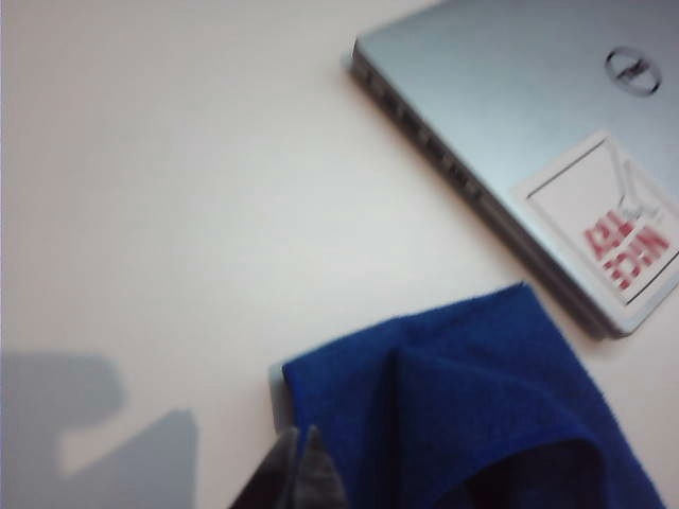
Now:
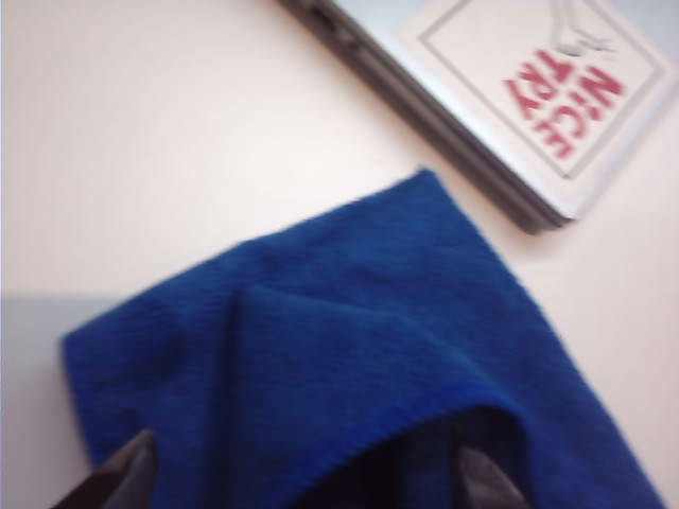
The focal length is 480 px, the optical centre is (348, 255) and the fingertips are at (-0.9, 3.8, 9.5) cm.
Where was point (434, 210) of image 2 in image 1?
[529, 313]
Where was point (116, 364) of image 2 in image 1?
[319, 387]
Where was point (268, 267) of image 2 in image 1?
[412, 337]
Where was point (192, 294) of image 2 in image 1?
[366, 347]
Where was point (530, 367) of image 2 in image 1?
[599, 429]
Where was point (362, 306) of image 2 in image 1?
[491, 371]
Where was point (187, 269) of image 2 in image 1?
[362, 330]
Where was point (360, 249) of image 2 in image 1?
[477, 334]
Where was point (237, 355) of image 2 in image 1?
[401, 393]
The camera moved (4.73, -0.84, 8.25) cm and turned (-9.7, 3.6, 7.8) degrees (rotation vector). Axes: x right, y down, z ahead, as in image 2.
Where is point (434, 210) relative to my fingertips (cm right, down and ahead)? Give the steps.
Same point in image 1: (529, 313)
Lens distortion: small
Without the rotation = (529, 313) rotated by (9.7, -3.6, -7.8) degrees = (496, 209)
Parallax in x = 496 - 434 = 62 px
Pixels from centre = 496 - 348 = 148 px
Depth = (focal length * move right - pixels from centre * move ahead) / parallax = (480 * 4.73 - 148 * 8.25) / 62 = (2270.4 - 1221) / 62 = 1049.4 / 62 = 16.9 cm
Right of the camera = (x - centre x) * depth / focal length = (434 - 348) * 16.9 / 480 = 3.0 cm
Down from the camera = (y - centre y) * depth / focal length = (210 - 255) * 16.9 / 480 = -1.6 cm
From the fingertips = (right, down, depth) - fingertips = (3.0, -1.6, 16.9) - (-0.9, 3.8, 9.5) = (3.9, -5.4, 7.4) cm
Between the fingers? no
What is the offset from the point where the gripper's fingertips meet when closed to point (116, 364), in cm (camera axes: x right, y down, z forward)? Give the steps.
Same point in image 1: (319, 387)
Lens distortion: small
Without the rotation = (319, 387) rotated by (9.7, -3.6, -7.8) degrees = (302, 308)
Parallax in x = 302 - 116 = 186 px
Pixels from centre = 302 - 348 = -46 px
Depth = (focal length * move right - pixels from centre * move ahead) / parallax = (480 * 4.73 - (-46) * 8.25) / 186 = (2270.4 - (-379.5)) / 186 = 2649.9 / 186 = 14.2 cm
Right of the camera = (x - centre x) * depth / focal length = (116 - 348) * 14.2 / 480 = -6.9 cm
Down from the camera = (y - centre y) * depth / focal length = (364 - 255) * 14.2 / 480 = 3.2 cm
From the fingertips = (right, down, depth) - fingertips = (-6.9, 3.2, 14.2) - (-0.9, 3.8, 9.5) = (-6.0, -0.6, 4.7) cm
Between the fingers? no
